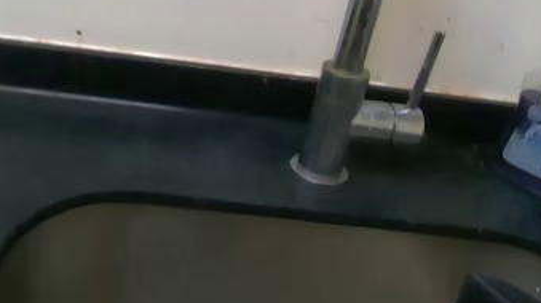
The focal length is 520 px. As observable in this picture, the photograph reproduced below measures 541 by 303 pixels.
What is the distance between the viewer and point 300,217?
0.41 meters

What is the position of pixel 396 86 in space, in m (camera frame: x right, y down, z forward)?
(0.125, -0.066, 0.542)

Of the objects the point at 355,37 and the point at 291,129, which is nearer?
the point at 355,37

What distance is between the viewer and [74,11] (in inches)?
17.82

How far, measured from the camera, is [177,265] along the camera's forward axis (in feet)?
1.36

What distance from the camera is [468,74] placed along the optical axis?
0.55m

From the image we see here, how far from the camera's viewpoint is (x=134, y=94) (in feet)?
1.60

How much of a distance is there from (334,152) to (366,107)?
0.04 metres

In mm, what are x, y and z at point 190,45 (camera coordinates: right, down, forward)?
(-75, -100, 483)

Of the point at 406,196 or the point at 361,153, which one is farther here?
the point at 361,153

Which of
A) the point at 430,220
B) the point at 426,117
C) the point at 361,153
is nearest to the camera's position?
the point at 430,220

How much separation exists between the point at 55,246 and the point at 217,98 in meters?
0.21

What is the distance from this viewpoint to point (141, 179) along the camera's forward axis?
39.8 cm

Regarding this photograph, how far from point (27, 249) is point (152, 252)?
102mm

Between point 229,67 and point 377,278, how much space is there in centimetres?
22.4

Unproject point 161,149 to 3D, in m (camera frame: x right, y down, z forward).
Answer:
(-0.092, -0.002, 0.438)

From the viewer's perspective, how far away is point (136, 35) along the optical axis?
472 millimetres

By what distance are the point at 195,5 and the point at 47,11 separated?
137mm

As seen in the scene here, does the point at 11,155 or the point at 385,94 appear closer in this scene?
the point at 11,155

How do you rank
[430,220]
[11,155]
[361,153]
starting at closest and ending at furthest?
[11,155], [430,220], [361,153]

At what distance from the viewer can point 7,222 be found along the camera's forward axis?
1.078 ft

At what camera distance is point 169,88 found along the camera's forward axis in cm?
48.9

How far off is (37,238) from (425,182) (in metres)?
0.33
